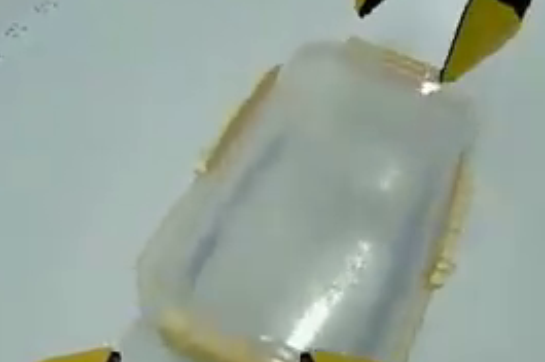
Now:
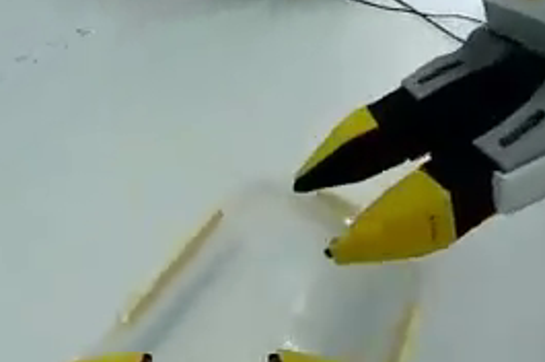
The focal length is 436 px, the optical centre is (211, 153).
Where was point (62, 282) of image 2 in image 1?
[138, 169]
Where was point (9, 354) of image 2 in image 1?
[96, 242]
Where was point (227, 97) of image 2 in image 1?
out of view
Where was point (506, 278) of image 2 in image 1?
out of view
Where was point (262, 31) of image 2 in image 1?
out of view
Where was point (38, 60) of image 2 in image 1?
out of view
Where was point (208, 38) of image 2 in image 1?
out of view
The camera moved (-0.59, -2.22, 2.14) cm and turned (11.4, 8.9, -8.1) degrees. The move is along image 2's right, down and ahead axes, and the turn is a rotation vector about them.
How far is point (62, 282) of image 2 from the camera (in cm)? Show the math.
In image 1: (138, 169)
Lens distortion: too large to triangulate
Estimated depth ≈ 24.0 cm
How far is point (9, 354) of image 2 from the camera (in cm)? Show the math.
In image 1: (96, 242)
Lens distortion: too large to triangulate
Estimated depth ≈ 19.9 cm
